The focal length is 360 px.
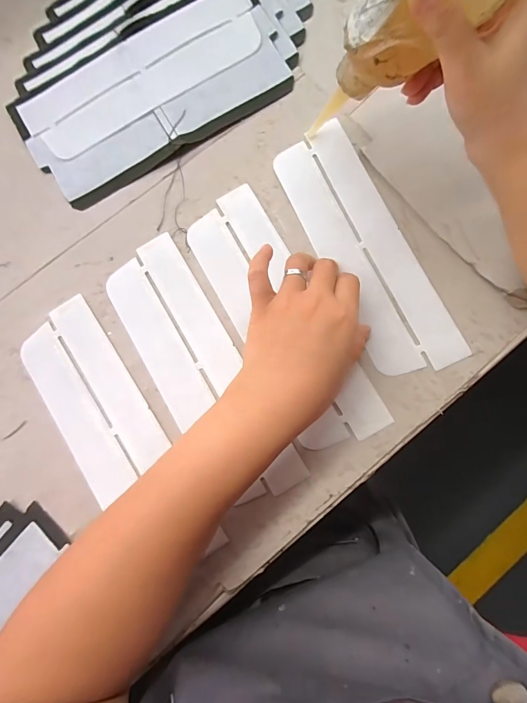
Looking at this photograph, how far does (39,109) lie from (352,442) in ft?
1.299

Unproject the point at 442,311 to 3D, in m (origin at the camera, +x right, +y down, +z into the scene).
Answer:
(0.141, -0.031, 0.281)

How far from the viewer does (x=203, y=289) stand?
0.975ft

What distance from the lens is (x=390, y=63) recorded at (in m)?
0.226

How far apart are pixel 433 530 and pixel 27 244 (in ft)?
3.843

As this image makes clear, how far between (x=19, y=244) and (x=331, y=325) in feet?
0.920

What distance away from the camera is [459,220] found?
11.50 inches

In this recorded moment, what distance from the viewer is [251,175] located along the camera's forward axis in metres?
0.310

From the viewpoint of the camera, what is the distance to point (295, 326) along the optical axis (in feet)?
0.715

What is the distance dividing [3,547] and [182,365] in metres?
0.193

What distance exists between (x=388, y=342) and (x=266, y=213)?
14.8cm

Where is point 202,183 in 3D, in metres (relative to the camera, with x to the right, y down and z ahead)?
(-0.053, -0.145, 0.311)

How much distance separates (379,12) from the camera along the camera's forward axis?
0.207 meters

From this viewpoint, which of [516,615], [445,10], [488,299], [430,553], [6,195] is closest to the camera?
[445,10]

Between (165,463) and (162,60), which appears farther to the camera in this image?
(162,60)

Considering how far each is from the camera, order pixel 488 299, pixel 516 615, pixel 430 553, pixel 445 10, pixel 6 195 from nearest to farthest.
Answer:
1. pixel 445 10
2. pixel 488 299
3. pixel 6 195
4. pixel 516 615
5. pixel 430 553

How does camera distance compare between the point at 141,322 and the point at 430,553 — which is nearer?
the point at 141,322

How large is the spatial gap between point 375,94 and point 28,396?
39.0 centimetres

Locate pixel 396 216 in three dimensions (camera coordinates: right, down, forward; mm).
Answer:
(110, -112, 298)

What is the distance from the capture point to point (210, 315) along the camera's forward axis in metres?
0.293

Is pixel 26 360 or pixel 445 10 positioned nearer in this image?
pixel 445 10

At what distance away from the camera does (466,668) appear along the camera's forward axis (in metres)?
0.167

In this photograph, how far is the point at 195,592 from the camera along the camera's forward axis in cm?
25.4
